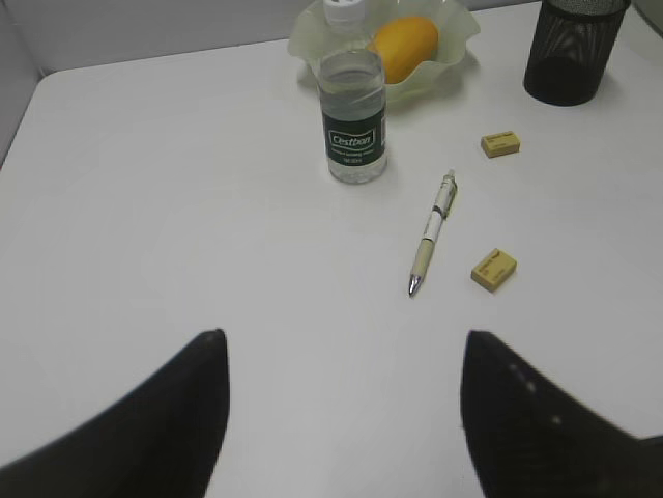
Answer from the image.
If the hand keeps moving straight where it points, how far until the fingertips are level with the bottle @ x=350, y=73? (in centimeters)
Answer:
approx. 32.5 centimeters
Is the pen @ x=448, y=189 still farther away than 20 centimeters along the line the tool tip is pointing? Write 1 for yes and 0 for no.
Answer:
1
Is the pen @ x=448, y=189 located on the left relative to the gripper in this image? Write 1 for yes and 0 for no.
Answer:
0
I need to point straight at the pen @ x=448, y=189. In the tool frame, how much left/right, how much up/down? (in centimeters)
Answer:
9.9 centimeters right, 5.3 centimeters down
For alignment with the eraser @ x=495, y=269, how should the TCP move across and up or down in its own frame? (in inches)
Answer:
4.7 inches right, 3.6 inches down
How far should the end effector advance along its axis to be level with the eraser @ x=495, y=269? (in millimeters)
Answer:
approx. 257 millimeters
